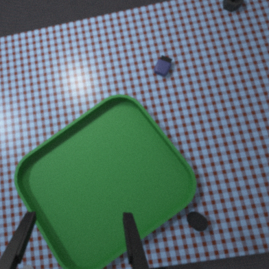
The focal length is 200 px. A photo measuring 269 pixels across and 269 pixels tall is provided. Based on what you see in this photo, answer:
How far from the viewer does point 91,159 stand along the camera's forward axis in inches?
15.02

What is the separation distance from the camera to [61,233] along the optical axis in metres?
0.357

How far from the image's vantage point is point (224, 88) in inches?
16.83

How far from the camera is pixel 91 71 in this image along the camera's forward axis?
41.1cm

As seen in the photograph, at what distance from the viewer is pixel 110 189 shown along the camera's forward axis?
0.377 m

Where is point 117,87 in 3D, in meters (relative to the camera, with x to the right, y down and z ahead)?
(-0.040, -0.099, 0.410)

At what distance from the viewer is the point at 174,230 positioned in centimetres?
38.0

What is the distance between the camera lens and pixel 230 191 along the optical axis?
39.9 centimetres

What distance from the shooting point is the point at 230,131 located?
1.363 feet

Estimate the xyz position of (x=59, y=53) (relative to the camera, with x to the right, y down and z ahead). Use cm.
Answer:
(-16.9, -18.2, 41.1)

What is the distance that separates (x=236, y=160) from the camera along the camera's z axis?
0.408m
